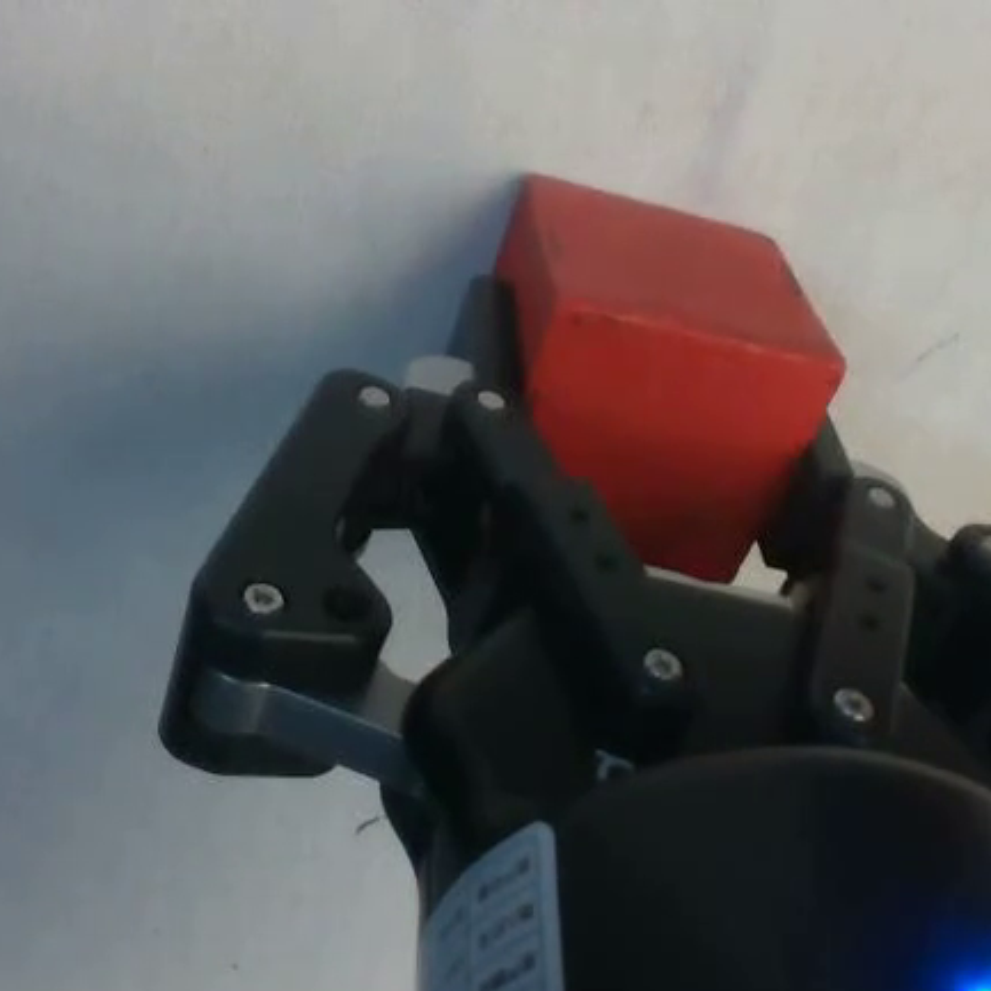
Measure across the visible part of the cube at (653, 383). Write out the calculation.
Physical span ≈ 5.0 cm
Edge pixels: (517, 343), (818, 432)
Apparent span = sqrt((818 - 517)^2 + (432 - 343)^2) = 314 px
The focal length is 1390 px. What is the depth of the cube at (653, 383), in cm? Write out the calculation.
Distance = focal length * physical span / apparent span = 1390 * 5.0 / 314 = 22.1 cm
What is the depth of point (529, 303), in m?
0.23
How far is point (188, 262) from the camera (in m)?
0.26
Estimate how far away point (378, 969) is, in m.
0.40
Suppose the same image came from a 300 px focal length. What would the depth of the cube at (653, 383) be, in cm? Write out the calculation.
Distance = focal length * physical span / apparent span = 300 * 5.0 / 314 = 4.8 cm
